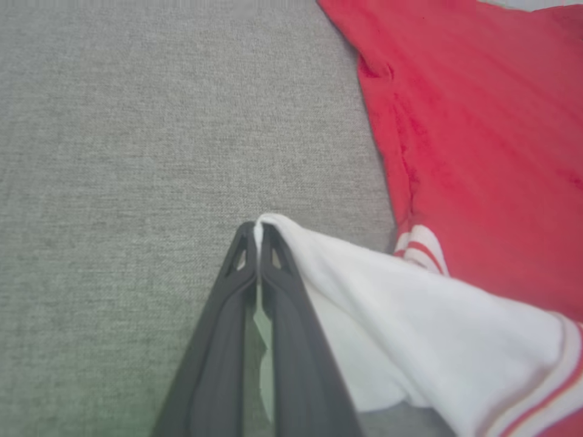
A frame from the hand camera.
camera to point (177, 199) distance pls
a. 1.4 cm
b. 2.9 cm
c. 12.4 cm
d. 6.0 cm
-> c
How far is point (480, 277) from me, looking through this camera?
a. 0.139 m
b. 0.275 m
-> a
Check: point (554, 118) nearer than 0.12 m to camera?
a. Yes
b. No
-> b
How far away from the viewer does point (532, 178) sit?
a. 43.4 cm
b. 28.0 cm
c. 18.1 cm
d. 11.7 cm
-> c
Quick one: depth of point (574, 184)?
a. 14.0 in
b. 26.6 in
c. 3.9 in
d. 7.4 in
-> d
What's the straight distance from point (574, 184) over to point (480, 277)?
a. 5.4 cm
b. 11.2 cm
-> b
